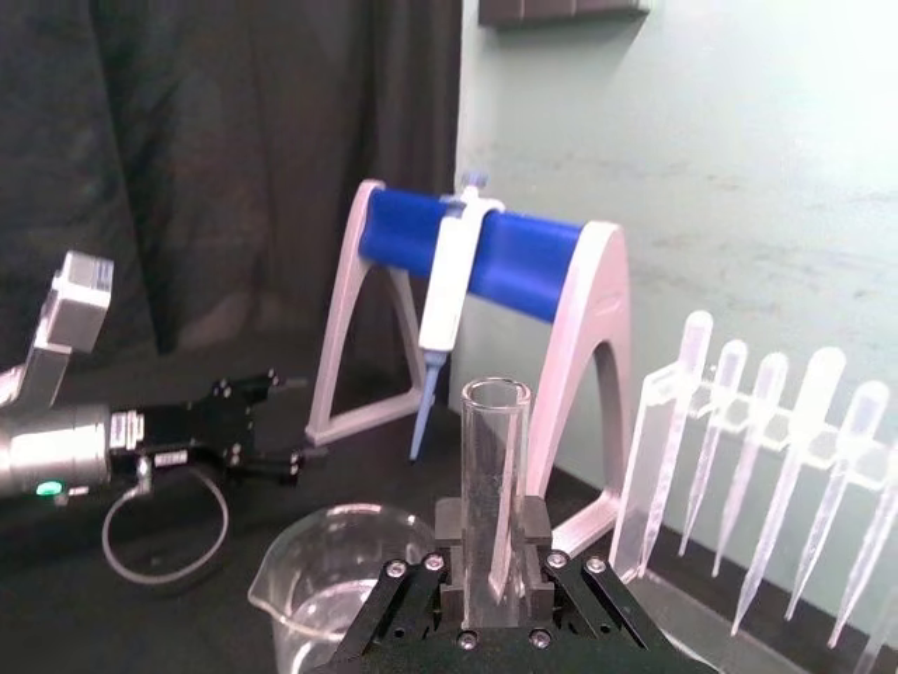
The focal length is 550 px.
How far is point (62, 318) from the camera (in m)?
0.298
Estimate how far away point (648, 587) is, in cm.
42.3
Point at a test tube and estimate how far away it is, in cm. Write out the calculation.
Position in the image: (487, 492)
Edges: (462, 502), (521, 502)
Span in the image = 521 - 462 = 59 px
Actual span ≈ 1.5 cm
Depth = focal length · actual span / span in the image = 550 · 1.5 / 59 = 14.0 cm
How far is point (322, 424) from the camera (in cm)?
60.7
